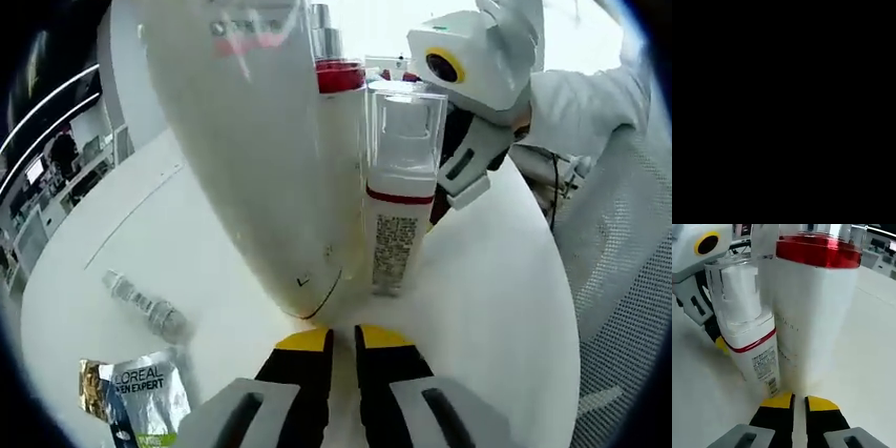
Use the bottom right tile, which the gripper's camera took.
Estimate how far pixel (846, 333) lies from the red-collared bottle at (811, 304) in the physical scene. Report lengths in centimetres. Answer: 16.1
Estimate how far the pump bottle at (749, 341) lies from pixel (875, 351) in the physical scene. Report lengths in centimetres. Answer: 18.2
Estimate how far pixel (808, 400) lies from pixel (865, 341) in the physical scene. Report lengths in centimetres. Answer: 14.1
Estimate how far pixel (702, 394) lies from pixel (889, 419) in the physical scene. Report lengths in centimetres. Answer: 21.2
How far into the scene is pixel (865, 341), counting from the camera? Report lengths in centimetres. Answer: 17.7
